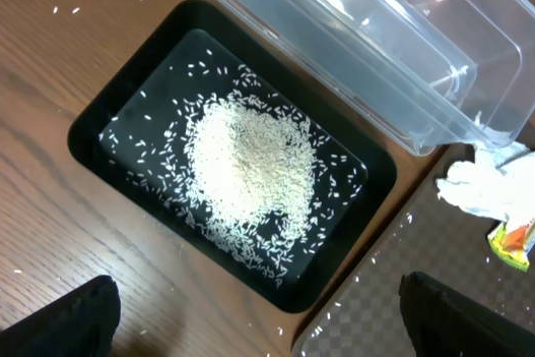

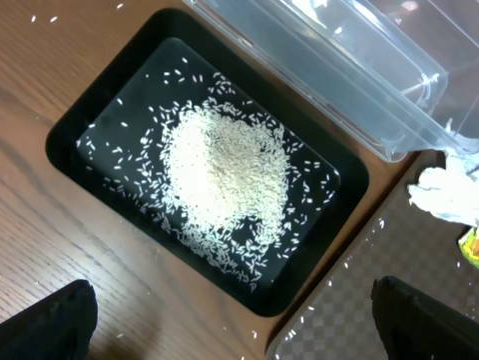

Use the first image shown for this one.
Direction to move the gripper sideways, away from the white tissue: left.
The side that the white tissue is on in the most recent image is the right.
